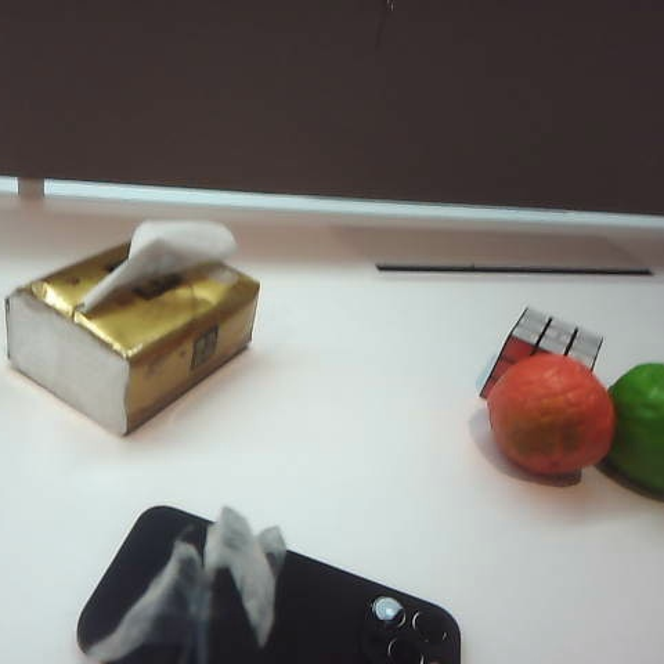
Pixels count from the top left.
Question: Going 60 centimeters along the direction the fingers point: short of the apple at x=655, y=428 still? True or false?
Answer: False.

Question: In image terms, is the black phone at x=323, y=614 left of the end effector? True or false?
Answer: False.

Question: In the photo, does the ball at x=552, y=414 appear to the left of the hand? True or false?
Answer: False.

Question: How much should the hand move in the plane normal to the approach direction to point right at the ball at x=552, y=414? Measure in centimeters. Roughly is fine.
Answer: Right: 18 centimeters, down: 14 centimeters.

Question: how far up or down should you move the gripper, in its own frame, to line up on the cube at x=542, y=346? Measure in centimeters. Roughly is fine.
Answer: Down: 14 centimeters.

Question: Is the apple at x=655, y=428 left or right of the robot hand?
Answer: Right.

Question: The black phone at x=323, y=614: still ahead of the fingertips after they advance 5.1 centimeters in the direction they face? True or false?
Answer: True.

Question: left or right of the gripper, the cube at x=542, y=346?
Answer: Right.

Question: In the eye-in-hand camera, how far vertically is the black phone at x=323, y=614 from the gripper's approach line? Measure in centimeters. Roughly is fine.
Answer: Down: 17 centimeters.

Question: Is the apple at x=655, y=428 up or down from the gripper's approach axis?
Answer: Down.

